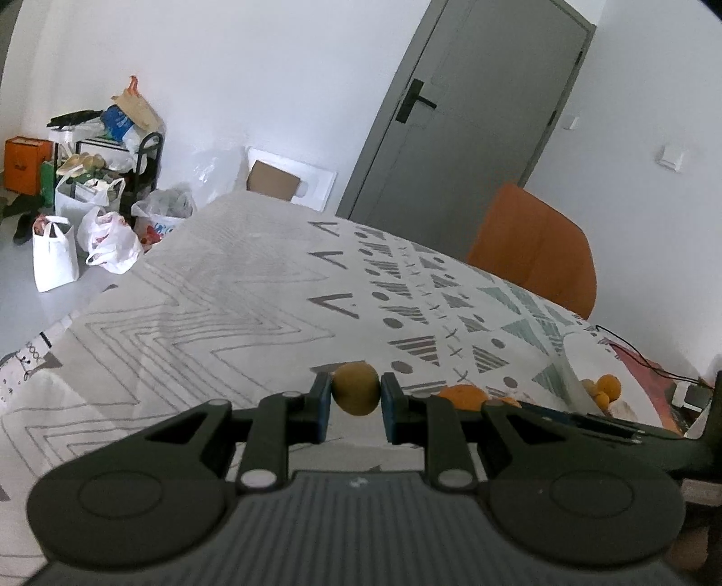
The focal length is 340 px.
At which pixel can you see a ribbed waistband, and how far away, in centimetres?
ribbed waistband not found
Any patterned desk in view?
yep
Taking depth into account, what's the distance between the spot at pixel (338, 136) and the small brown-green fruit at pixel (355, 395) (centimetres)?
approx. 150.7cm
